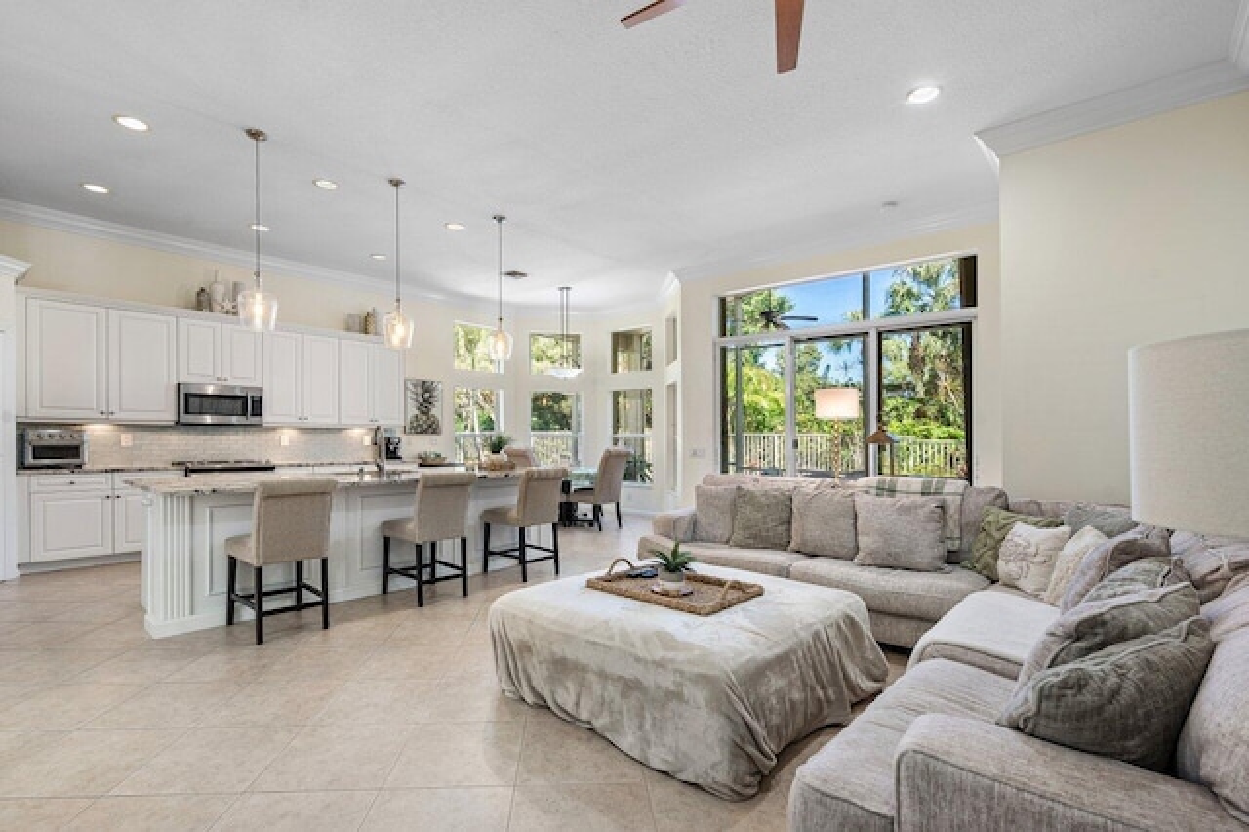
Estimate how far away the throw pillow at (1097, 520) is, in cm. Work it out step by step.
Endpoints: (1063, 517), (1137, 524)
Physical span ~ 37.5 cm
Span in pixels = sqrt((1137 - 1063)**2 + (524 - 517)**2) = 74 px
Focal length ~ 600 px
Distance from the camera = focal length * physical span / span in pixels = 600 * 37.5 / 74 = 304.1 cm
